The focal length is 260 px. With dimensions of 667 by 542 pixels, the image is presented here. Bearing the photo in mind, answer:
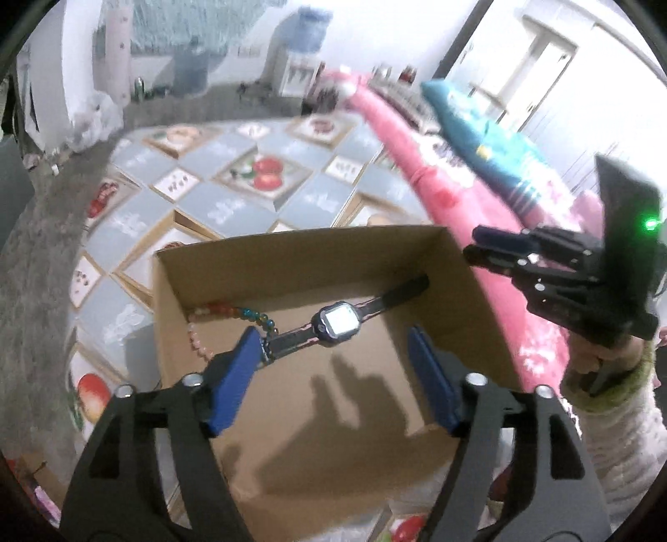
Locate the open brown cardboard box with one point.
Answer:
[291,249]

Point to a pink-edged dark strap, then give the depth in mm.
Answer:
(295,339), 260 mm

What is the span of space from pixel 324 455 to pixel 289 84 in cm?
206.0

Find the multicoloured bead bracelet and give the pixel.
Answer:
(234,313)

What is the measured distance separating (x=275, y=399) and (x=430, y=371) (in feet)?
0.653

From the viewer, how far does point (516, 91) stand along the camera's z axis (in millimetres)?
1958

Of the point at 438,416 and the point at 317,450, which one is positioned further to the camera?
the point at 317,450

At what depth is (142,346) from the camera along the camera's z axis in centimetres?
20.5

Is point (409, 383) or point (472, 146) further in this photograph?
point (472, 146)

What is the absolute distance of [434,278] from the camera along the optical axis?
0.309 meters

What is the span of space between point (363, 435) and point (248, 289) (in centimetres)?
20.2

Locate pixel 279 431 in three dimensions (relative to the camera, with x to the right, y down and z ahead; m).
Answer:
(-0.056, 0.165, 0.212)

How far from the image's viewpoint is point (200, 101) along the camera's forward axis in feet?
4.215

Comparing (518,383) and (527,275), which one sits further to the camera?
(518,383)

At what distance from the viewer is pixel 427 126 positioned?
62.4cm

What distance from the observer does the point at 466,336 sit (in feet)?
0.887

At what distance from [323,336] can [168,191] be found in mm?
306

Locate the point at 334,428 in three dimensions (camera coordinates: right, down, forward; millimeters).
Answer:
(-1, 171, 229)

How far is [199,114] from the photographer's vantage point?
121.0cm

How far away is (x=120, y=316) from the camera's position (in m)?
0.208
